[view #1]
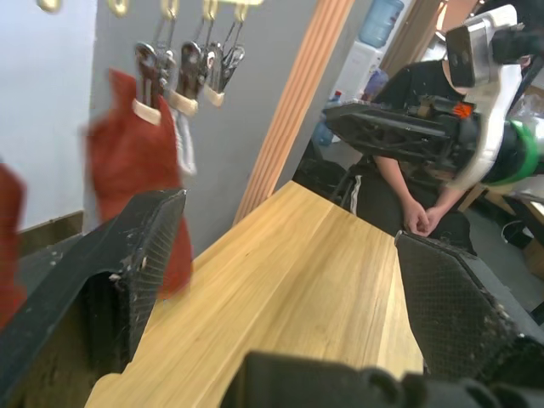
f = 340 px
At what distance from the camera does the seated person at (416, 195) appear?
102.0 centimeters
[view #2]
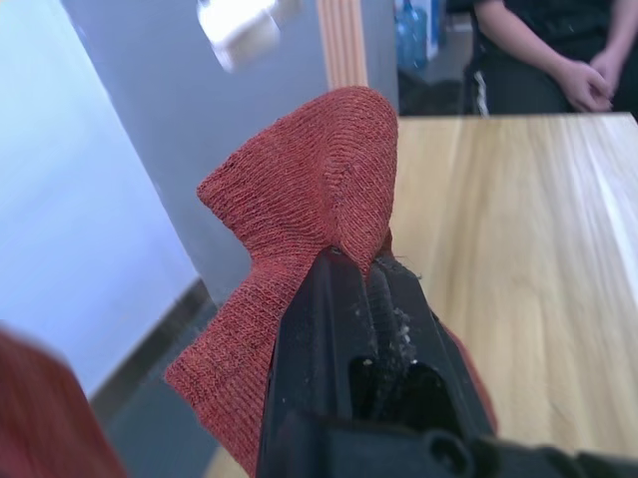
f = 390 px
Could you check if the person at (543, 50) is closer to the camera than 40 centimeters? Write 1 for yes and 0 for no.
0
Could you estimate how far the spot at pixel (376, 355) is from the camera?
6.3 centimeters
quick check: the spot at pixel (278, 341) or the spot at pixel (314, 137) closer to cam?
The spot at pixel (278, 341)
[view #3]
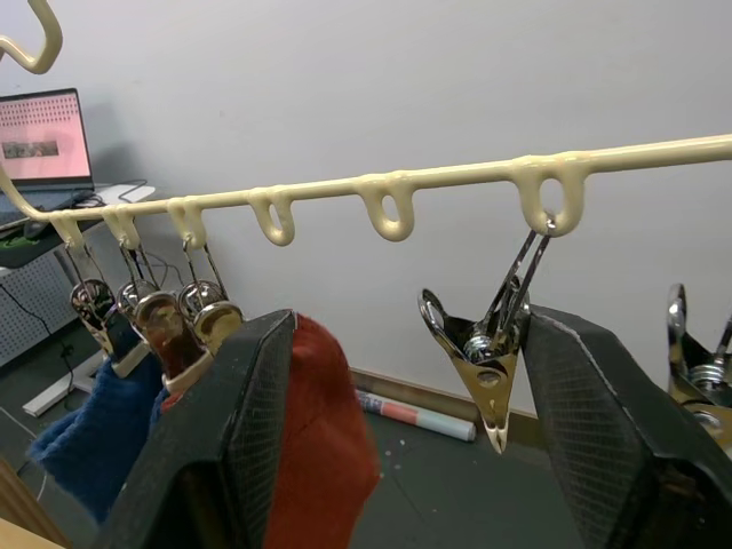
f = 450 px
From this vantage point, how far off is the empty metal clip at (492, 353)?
10.5 centimeters
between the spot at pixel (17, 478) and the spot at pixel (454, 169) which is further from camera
The spot at pixel (17, 478)
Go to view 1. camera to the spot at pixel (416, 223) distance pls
99.1 centimeters
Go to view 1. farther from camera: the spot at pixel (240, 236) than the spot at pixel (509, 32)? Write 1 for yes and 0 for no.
1
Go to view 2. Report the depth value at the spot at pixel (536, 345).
24.8 centimeters
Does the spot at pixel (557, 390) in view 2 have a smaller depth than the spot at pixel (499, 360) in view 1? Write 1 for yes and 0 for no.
0
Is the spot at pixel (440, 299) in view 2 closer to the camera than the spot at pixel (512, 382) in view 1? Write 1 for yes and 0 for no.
0
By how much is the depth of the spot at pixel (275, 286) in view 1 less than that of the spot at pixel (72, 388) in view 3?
88.7 centimeters
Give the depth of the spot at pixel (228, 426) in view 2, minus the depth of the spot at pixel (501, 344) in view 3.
-2.0 centimeters
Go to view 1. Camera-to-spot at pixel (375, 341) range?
35.7 centimeters
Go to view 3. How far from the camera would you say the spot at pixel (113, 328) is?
19.1 centimeters
